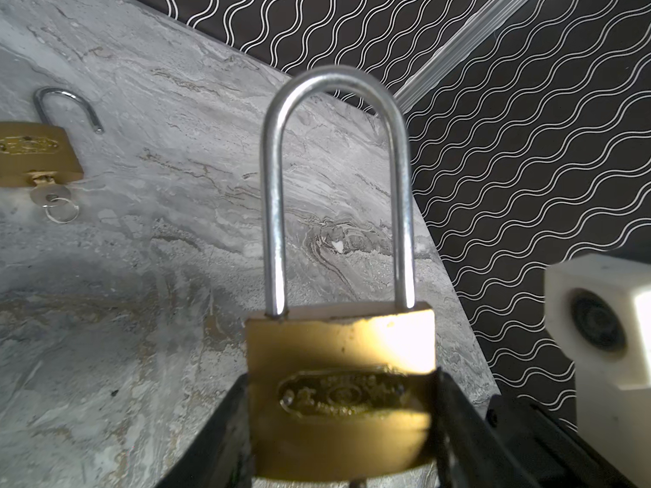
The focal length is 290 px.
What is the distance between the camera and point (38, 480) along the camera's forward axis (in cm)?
17.6

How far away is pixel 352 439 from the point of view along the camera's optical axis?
86 mm

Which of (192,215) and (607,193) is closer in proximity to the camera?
(192,215)

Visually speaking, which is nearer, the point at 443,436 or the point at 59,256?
the point at 443,436

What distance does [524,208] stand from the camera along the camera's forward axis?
1.710ft

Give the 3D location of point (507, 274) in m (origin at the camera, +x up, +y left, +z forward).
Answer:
(-0.054, -0.363, 0.550)

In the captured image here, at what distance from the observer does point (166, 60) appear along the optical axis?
0.34 m

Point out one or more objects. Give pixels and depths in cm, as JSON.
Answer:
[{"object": "brass padlock", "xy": [340, 388], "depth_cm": 8.6}]

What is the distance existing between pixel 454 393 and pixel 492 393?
0.54 meters

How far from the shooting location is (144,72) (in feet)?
1.04

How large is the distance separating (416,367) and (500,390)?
633 millimetres

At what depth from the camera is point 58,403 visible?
0.625 ft

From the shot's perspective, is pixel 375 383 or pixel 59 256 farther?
pixel 59 256

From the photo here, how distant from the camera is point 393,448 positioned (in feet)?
0.28

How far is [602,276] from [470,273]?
1.881 feet

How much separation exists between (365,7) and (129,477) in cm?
62.2

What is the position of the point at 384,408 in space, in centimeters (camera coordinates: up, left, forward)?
(-4.4, -1.8, 8.6)

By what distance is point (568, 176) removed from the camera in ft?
1.54
